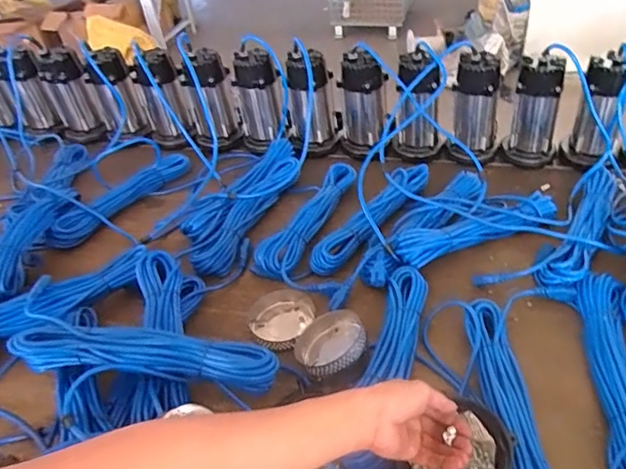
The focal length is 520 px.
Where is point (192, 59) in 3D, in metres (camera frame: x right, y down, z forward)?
(-0.274, -0.406, 1.211)

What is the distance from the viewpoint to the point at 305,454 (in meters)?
0.457

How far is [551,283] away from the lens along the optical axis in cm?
82.2

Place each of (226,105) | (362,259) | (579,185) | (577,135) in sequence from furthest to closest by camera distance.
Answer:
(226,105) > (577,135) > (579,185) > (362,259)

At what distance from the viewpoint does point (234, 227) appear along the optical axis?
1.045 meters

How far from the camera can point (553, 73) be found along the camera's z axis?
39.63 inches

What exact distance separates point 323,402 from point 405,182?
664 mm

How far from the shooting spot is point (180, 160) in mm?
1276

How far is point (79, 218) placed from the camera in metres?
1.119

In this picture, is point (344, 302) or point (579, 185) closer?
point (344, 302)

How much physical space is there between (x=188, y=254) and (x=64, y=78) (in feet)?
2.308

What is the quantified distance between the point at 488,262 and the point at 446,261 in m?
0.076

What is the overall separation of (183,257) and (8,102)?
858mm

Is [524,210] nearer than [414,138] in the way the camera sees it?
Yes

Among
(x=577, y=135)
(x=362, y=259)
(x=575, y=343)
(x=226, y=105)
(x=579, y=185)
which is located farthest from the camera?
(x=226, y=105)

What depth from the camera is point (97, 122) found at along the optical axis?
145.8 centimetres

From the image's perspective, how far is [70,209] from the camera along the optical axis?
1136 mm

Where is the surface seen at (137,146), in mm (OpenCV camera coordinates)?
(-455, -234, 1403)

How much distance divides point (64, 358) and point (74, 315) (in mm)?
165

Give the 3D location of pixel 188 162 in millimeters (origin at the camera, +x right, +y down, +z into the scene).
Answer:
(-296, -176, 1282)

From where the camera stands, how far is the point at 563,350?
77.9 centimetres

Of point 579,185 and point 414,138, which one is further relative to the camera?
point 414,138

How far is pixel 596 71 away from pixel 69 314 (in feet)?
3.583
